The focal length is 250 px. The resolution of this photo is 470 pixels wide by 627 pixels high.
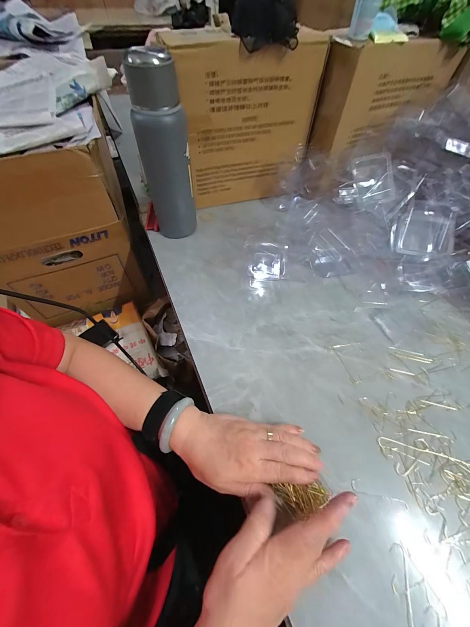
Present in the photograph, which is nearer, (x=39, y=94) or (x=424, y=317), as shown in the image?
(x=424, y=317)

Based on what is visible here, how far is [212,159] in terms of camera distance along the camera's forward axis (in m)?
0.519

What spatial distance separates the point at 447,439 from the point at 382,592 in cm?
19.2

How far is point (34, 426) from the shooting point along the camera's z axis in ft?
0.649

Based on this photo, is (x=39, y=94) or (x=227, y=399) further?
(x=39, y=94)

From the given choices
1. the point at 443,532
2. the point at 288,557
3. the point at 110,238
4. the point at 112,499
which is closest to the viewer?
the point at 288,557

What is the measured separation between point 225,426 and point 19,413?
19.8 cm

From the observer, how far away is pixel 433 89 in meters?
0.531

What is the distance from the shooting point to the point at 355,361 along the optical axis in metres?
0.389

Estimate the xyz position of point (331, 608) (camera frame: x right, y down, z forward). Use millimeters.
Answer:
(95, 288, 243)

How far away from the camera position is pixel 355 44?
1.443 feet

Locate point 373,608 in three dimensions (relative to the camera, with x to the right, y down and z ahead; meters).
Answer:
(0.136, 0.289, 0.243)

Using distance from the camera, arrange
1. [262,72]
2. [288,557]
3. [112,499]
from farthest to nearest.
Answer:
[262,72] → [112,499] → [288,557]

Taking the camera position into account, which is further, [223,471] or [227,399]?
[227,399]

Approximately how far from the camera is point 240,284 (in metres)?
0.465

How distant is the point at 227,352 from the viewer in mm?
388

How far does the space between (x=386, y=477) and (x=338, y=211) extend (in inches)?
19.49

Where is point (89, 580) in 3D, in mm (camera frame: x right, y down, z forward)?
(-108, 199, 185)

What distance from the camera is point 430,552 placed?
26.8 centimetres

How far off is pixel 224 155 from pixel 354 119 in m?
0.264

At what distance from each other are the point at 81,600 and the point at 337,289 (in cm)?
49.2

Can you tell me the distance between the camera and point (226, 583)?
207 mm

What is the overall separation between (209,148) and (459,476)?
2.154 feet
